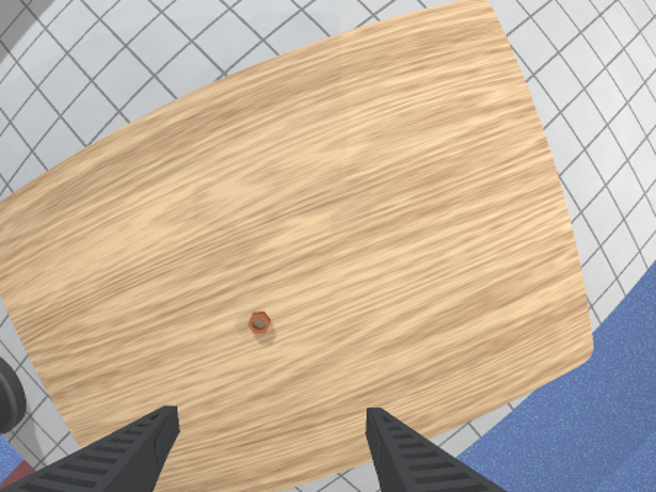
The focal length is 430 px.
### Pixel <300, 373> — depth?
13.6 inches

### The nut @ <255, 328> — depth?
13.1 inches

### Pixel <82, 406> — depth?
13.3 inches

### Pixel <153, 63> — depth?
12.1 inches

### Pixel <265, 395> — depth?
13.6 inches

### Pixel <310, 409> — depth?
13.8 inches

